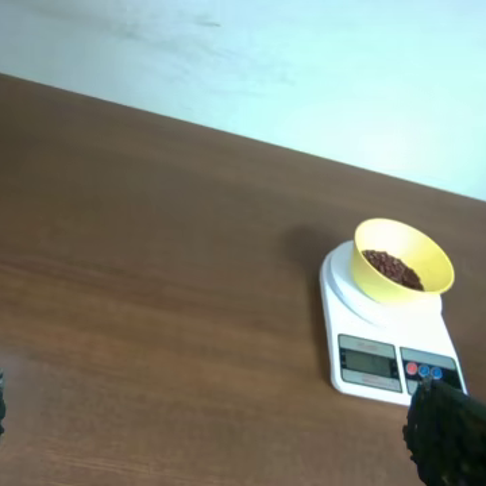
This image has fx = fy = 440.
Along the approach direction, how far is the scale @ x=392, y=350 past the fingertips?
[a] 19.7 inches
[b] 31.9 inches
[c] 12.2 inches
c
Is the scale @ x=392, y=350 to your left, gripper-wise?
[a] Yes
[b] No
b
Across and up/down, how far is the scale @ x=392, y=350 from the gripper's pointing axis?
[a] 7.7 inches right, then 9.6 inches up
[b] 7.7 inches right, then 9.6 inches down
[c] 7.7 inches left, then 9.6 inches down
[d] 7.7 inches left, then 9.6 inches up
b
